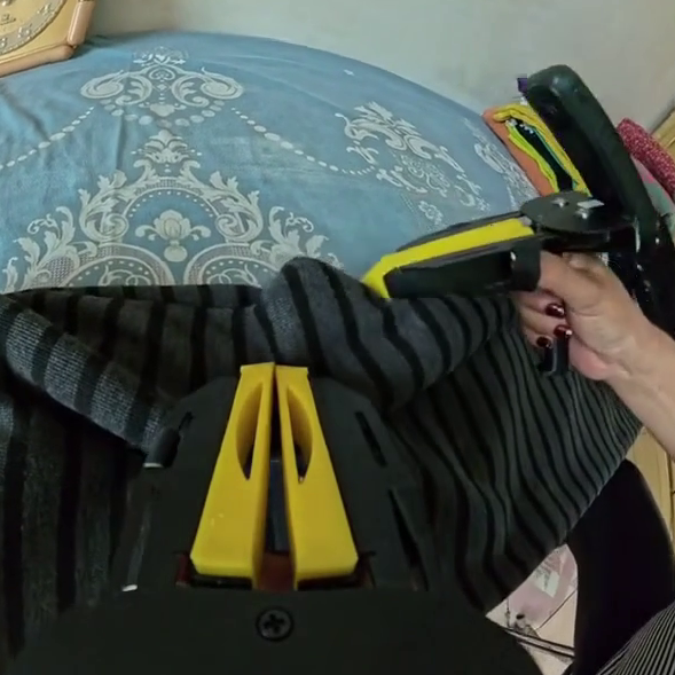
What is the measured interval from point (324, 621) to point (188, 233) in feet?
0.985

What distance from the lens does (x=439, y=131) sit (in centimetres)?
64.3

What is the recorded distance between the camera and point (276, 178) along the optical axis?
348mm

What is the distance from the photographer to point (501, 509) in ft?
0.727

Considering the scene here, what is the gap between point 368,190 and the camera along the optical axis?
0.407 m

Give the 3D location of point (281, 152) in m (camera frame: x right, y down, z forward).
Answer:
(-0.062, -0.237, 0.375)

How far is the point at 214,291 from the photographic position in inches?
9.09

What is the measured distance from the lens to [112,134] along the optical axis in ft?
0.946

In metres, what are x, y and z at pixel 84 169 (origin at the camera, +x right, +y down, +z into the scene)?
(-0.258, -0.195, 0.252)

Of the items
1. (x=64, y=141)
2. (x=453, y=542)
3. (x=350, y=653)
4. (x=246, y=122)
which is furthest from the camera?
(x=246, y=122)

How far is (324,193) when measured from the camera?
14.46 inches

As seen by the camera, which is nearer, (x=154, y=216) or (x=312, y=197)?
(x=154, y=216)

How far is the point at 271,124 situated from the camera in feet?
1.314

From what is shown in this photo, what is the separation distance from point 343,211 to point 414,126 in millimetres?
397

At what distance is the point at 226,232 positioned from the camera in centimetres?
28.5

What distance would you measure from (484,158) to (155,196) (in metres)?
0.736

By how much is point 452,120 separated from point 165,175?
76.9 cm

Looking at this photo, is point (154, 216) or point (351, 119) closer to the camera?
point (154, 216)

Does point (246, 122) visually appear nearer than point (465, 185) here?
Yes

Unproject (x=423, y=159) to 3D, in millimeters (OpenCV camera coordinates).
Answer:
(161, -314, 528)

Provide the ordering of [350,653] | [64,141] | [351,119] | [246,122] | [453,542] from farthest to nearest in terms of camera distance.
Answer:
[351,119] > [246,122] > [64,141] > [453,542] > [350,653]

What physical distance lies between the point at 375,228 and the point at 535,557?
1.222 feet
